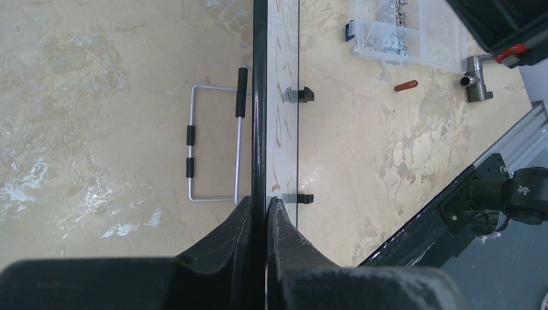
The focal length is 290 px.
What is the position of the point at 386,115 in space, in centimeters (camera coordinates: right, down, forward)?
(19.5, -6.9, 49.1)

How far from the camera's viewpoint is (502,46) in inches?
8.29

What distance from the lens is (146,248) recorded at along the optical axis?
14.03 inches

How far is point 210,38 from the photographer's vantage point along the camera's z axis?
0.39m

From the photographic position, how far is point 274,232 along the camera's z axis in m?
0.09

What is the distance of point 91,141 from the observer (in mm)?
337

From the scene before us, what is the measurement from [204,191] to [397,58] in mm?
364

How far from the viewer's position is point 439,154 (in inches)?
21.07

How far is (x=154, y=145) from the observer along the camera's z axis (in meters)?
0.36

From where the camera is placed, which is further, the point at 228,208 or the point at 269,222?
the point at 228,208

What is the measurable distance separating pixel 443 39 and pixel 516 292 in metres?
0.56

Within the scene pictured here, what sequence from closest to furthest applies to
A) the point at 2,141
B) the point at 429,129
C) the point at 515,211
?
1. the point at 2,141
2. the point at 515,211
3. the point at 429,129

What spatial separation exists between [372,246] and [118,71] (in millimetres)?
460

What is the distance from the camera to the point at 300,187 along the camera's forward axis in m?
0.43

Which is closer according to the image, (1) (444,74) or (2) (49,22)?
(2) (49,22)

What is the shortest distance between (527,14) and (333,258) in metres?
0.38

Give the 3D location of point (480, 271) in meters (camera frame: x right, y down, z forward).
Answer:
(0.420, 0.236, 0.563)

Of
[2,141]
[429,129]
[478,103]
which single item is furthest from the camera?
[478,103]

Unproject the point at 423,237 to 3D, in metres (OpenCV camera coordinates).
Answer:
(0.275, 0.152, 0.513)

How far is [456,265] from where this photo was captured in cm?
54.0

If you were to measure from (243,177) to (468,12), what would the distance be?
0.30 meters

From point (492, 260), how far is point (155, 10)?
2.480 feet

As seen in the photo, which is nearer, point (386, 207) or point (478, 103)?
point (386, 207)
